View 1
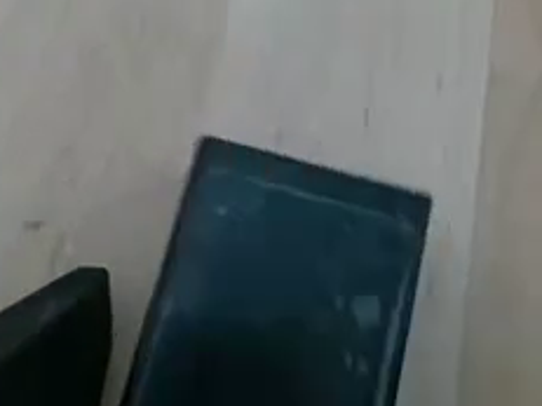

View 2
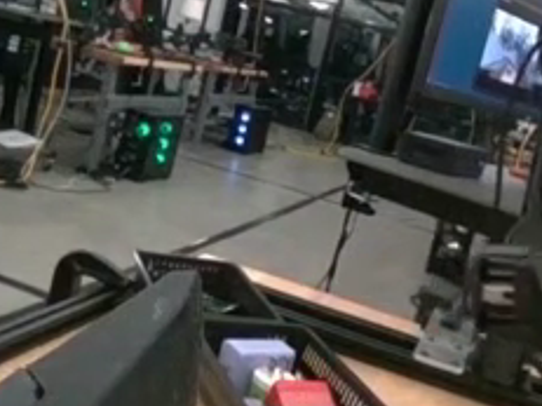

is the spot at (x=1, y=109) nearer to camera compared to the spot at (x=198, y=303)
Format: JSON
{"answer": false}
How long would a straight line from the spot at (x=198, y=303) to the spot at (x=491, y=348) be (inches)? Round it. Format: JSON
{"answer_in": 27}
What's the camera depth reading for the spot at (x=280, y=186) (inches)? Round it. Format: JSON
{"answer_in": 214}
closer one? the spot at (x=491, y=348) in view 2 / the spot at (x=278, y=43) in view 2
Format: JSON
{"answer": "spot at (x=491, y=348) in view 2"}
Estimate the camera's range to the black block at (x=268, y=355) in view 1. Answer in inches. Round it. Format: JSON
{"answer_in": 3}
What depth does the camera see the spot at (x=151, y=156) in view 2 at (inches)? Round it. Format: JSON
{"answer_in": 197}
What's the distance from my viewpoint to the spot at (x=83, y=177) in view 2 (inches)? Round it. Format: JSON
{"answer_in": 190}
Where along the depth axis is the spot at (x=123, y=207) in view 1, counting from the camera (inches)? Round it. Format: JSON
{"answer_in": 4}
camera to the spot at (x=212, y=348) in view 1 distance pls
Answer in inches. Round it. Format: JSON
{"answer_in": 3}
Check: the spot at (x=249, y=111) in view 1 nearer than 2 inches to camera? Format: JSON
{"answer": false}
